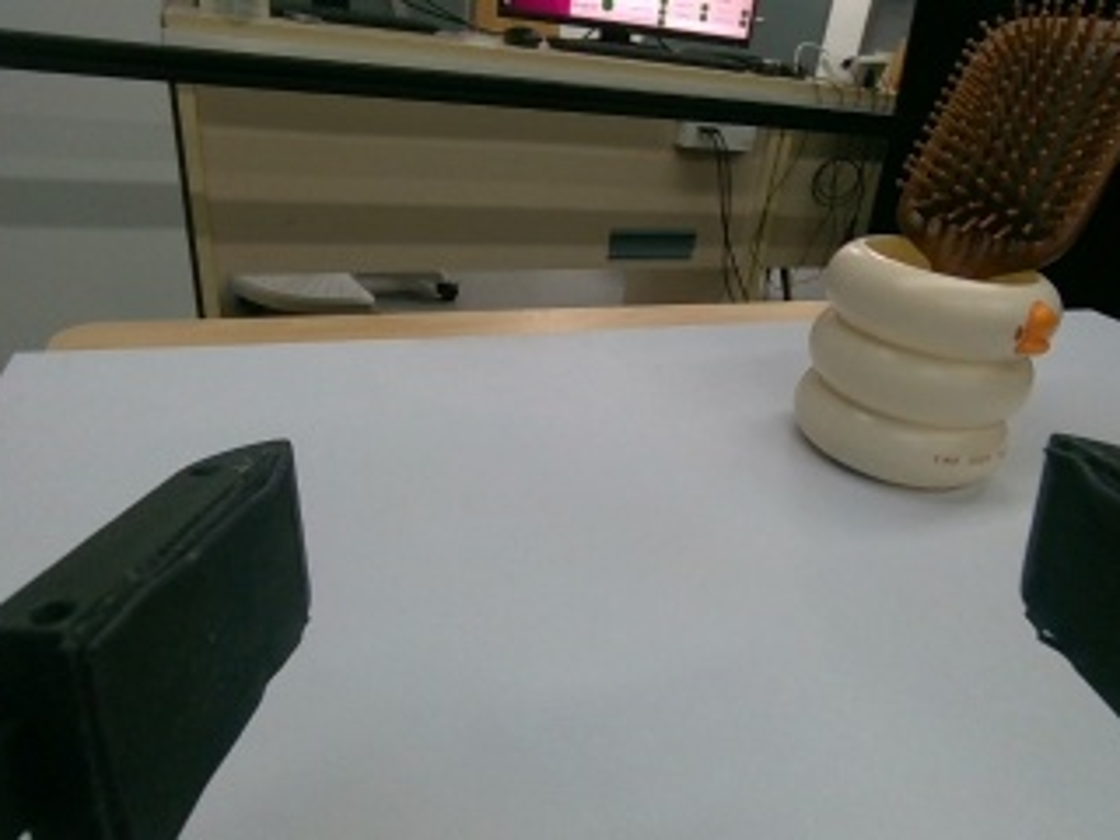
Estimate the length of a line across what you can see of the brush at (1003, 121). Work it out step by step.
Actual size ~ 8.4 cm
Edges: (943, 91), (1108, 176)
Apparent size = sqrt((1108 - 943)**2 + (176 - 91)**2) = 186 px
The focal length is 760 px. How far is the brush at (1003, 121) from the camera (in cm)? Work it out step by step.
Depth = focal length * actual size / apparent size = 760 * 8.4 / 186 = 34.3 cm
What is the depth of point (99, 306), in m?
1.26
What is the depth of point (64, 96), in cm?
111.4
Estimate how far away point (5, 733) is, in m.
0.06
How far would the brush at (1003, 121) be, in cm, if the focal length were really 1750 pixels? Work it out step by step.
Depth = focal length * actual size / apparent size = 1750 * 8.4 / 186 = 79.0 cm
